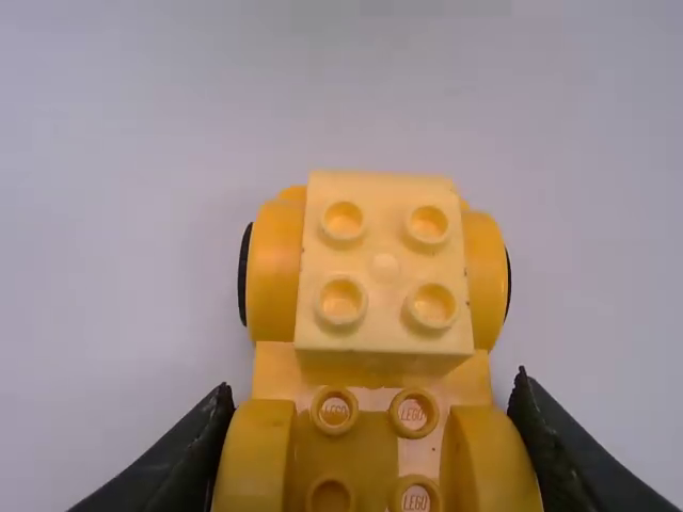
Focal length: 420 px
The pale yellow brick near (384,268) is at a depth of 7 centimetres.
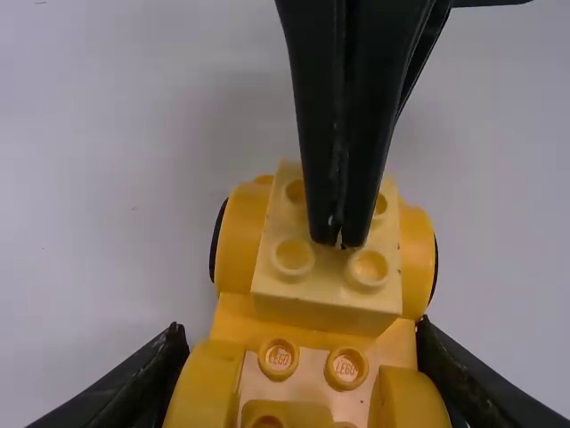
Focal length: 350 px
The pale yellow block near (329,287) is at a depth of 8 centimetres.
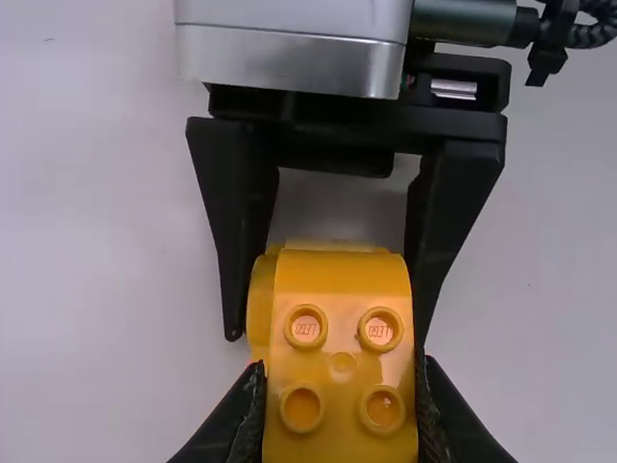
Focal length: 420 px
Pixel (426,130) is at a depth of 13 centimetres.
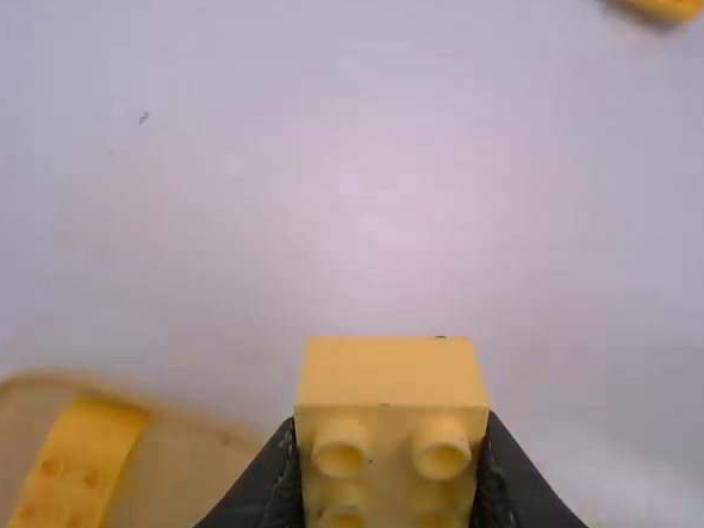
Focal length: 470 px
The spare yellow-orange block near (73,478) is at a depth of 18 centimetres.
